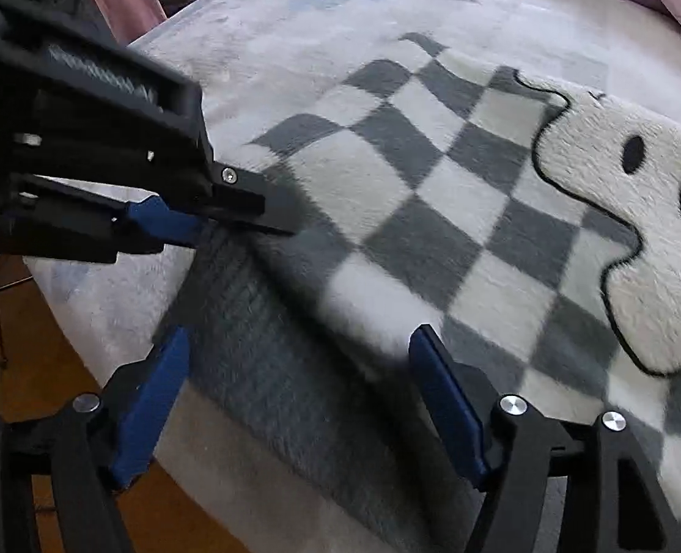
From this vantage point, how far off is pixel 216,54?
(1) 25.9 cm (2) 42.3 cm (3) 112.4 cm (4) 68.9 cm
(2) 42.3 cm
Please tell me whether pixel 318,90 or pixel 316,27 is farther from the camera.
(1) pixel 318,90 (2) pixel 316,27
(2) pixel 316,27
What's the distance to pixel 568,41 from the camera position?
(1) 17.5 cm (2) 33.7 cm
(2) 33.7 cm
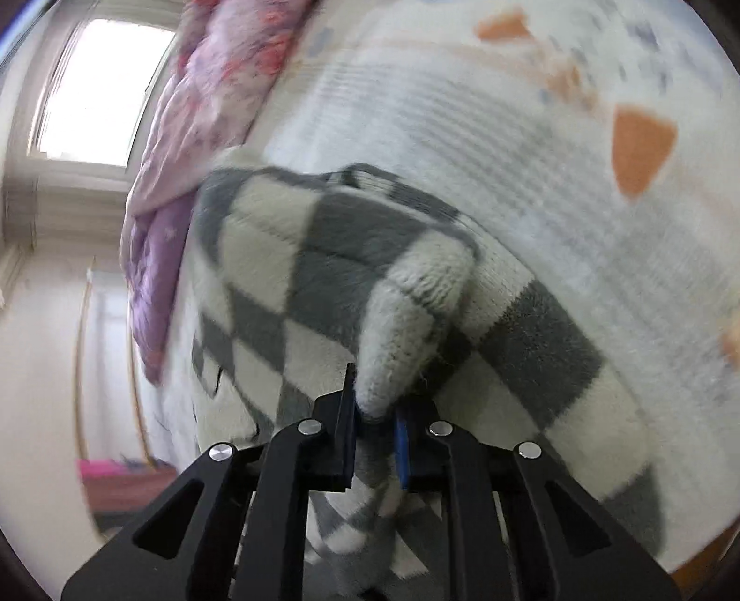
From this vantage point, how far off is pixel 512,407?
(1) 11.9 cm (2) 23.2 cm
(1) 11.9 cm
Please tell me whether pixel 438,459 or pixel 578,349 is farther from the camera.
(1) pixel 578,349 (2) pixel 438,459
(1) pixel 578,349
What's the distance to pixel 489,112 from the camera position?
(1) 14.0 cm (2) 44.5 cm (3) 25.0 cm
(1) 14.0 cm
